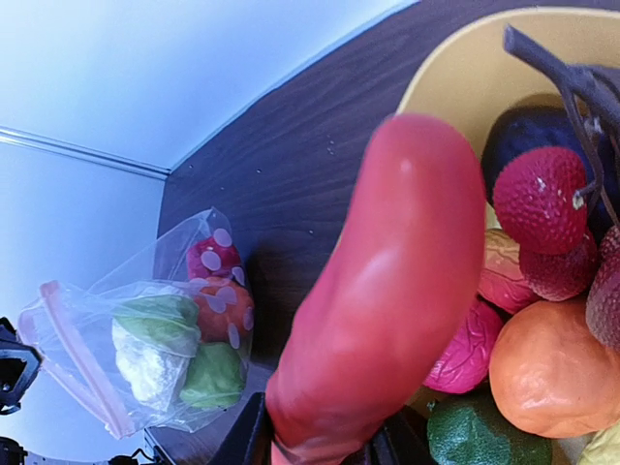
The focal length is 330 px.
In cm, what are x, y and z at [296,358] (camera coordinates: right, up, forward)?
(-0.4, -2.6, 6.2)

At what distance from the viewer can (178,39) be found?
0.40 metres

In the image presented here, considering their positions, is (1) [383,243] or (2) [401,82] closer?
(1) [383,243]

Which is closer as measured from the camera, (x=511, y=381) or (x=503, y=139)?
(x=511, y=381)

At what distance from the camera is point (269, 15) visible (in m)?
0.36

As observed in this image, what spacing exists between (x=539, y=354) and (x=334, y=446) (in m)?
0.10

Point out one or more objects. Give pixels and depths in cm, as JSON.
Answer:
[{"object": "zip-top bag", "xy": [145, 339], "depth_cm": 22.5}, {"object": "yellow basket", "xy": [455, 68], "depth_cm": 13.3}, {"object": "orange carrot", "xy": [387, 291], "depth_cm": 4.5}]

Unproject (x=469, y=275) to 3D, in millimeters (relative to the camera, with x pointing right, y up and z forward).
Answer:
(23, -7, 45)

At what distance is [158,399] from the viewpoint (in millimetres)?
230

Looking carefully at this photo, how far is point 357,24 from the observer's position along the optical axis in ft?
1.19

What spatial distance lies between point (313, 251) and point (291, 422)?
274mm

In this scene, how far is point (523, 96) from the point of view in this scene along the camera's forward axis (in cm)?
14.0

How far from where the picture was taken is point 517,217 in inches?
3.78

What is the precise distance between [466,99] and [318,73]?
297 mm

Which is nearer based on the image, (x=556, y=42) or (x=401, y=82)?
(x=556, y=42)

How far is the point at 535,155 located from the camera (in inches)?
3.57

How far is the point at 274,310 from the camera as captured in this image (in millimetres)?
374

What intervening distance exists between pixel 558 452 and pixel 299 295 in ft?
0.91
